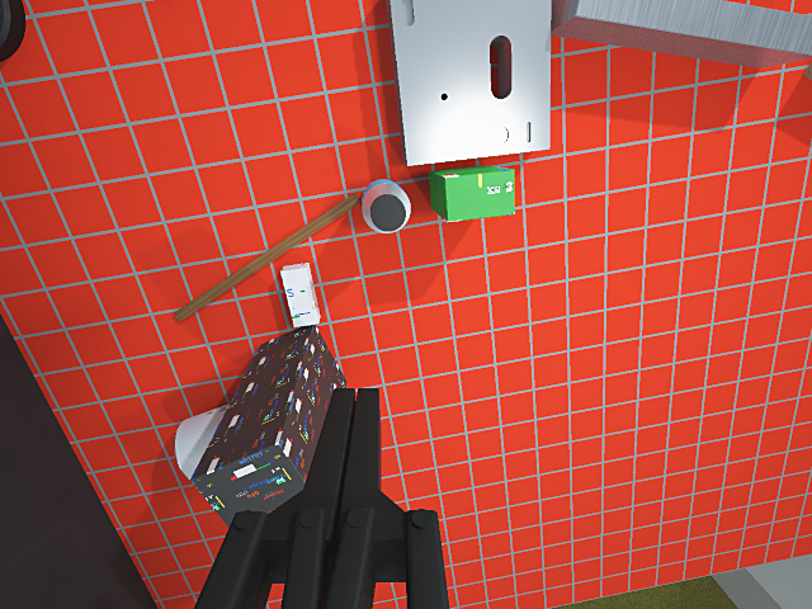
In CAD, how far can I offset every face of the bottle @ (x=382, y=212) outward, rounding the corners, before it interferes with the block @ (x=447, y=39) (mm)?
19

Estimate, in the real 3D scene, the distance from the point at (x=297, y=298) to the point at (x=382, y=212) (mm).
154

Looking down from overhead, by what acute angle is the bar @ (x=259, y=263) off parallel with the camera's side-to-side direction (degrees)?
32

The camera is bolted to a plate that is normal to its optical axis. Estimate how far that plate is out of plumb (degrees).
69

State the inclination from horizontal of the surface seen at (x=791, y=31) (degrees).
0

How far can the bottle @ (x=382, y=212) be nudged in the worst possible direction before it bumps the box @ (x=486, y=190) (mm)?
28

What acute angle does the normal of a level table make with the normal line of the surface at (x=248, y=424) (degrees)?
90

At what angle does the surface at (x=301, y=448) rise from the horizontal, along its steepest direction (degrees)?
90

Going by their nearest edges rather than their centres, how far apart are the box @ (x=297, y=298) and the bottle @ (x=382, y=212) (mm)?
83

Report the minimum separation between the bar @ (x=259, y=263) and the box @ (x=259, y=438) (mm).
72

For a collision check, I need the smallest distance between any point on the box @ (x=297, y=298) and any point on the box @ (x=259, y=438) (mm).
4

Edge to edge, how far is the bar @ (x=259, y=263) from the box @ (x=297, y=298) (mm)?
12

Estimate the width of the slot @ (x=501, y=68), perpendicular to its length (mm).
20

